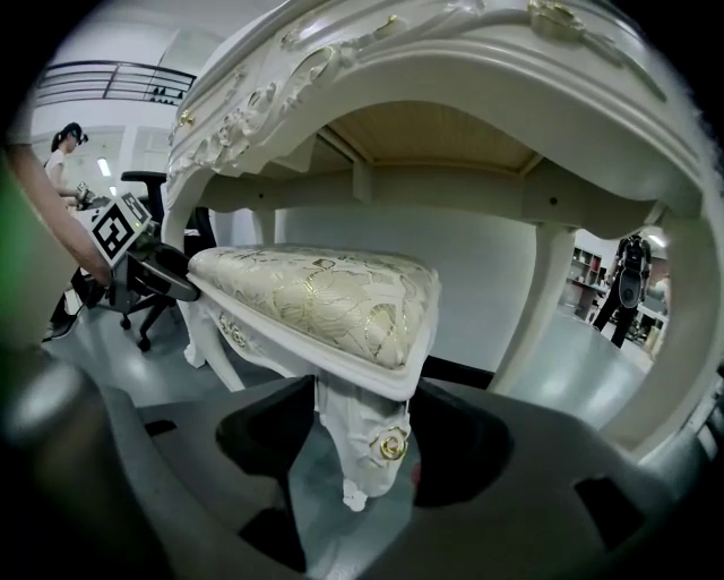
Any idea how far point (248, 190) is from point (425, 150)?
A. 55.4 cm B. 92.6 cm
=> A
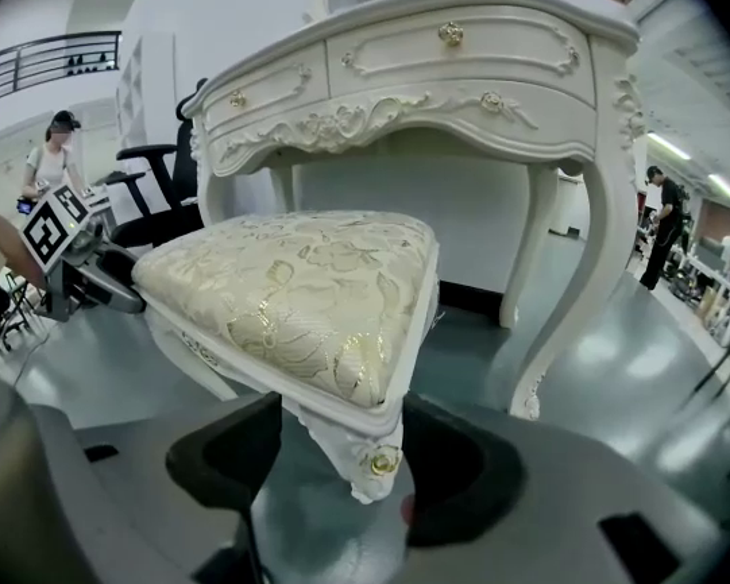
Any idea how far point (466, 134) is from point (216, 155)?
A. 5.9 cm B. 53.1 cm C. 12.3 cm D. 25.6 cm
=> B
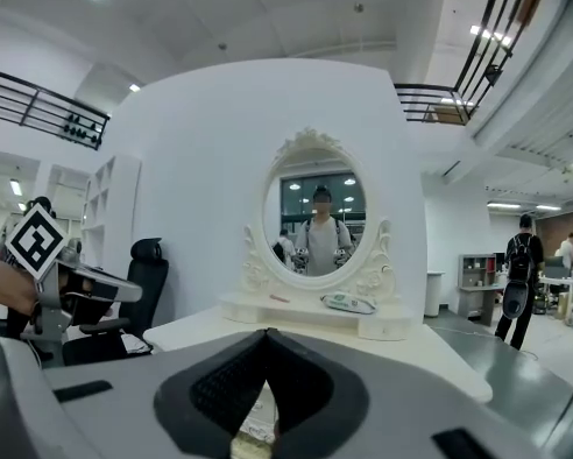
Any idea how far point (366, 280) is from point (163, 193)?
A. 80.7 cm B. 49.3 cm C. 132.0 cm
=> C
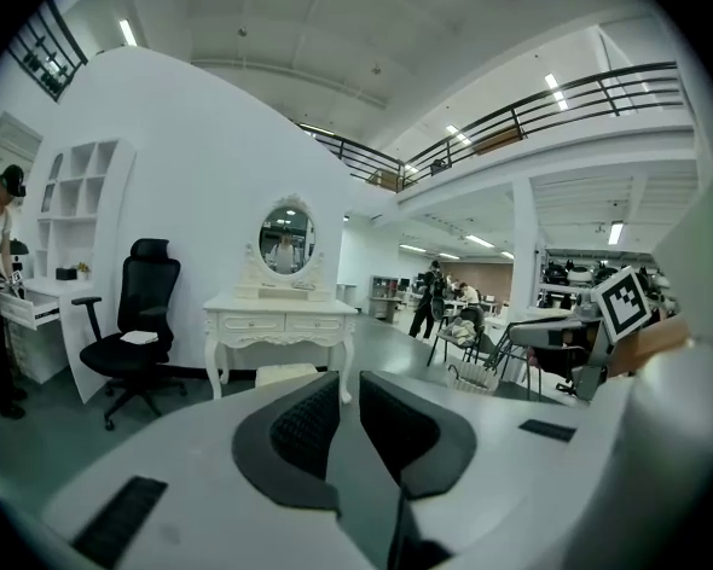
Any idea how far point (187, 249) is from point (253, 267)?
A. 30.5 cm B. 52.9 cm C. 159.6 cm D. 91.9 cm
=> B
